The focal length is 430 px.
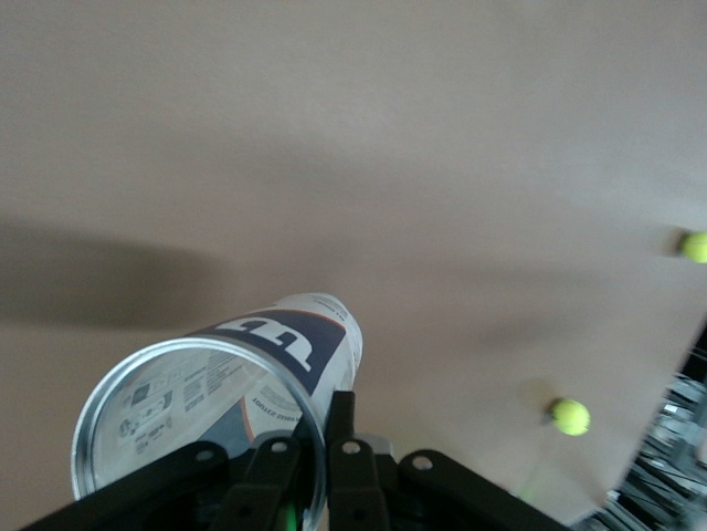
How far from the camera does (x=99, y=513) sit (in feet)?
0.297

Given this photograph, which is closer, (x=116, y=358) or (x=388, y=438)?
(x=116, y=358)

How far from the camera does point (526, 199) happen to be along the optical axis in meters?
0.597

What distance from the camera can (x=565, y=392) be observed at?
892 mm

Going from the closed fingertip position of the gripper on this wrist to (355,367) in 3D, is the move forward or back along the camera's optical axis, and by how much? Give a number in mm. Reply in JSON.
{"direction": "forward", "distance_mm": 51}

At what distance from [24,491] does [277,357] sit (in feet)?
1.318

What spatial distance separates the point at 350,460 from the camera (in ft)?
0.370

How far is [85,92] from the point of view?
0.299m

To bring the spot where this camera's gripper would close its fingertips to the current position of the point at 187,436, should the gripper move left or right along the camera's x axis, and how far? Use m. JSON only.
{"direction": "left", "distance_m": 0.063}

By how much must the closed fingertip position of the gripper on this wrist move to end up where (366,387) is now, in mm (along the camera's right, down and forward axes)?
(23, 92, 400)

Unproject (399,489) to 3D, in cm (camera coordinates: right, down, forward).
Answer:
(1.1, 5.6, 10.9)

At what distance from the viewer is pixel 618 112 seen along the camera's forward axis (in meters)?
0.636

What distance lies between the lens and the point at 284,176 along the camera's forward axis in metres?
0.400

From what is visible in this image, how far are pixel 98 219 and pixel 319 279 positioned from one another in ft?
0.702

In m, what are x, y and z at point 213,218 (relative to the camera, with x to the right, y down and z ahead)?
(-0.127, -0.046, 0.379)

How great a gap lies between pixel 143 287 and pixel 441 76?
1.183ft

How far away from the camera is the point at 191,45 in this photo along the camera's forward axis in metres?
0.322

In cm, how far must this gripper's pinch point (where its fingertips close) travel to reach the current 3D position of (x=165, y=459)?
6.8

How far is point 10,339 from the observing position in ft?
1.079

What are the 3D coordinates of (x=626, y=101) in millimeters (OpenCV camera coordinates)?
(406, -254, 638)

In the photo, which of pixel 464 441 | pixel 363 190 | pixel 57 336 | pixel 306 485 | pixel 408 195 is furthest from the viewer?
pixel 464 441

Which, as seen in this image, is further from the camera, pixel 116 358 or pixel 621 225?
pixel 621 225

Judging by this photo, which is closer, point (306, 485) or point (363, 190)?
point (306, 485)

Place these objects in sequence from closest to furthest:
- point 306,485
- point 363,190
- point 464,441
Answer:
point 306,485, point 363,190, point 464,441

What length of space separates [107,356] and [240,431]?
23.4 cm

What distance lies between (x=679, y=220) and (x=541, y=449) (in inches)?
22.31

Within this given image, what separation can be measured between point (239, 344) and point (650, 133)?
32.02 inches
